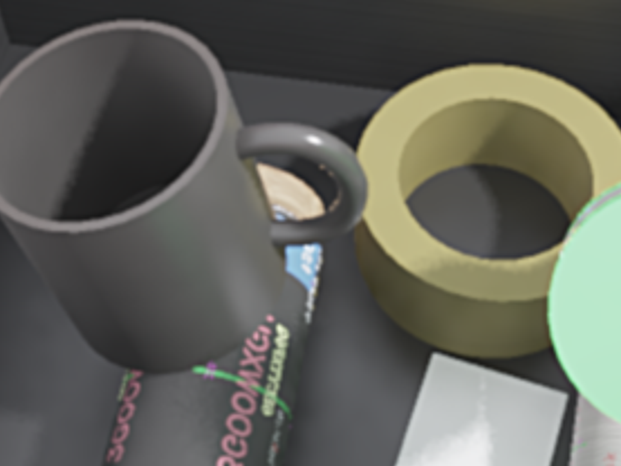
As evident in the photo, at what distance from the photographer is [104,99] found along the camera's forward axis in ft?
1.49

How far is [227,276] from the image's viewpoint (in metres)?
0.43

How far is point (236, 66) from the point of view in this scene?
598 millimetres

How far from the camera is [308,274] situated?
49.7 centimetres

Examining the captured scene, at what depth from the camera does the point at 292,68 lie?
0.59 m

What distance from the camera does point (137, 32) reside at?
1.398 feet

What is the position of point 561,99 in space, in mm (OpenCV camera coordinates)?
(101, -54, 531)

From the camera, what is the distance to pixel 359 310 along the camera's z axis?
21.19 inches

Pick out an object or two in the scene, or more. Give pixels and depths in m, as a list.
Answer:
- tile (483,435): 0.507 m
- mug (122,151): 0.476 m

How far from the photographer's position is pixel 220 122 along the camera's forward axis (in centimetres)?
39.5

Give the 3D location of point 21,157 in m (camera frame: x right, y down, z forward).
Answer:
(-0.097, -0.025, 0.438)
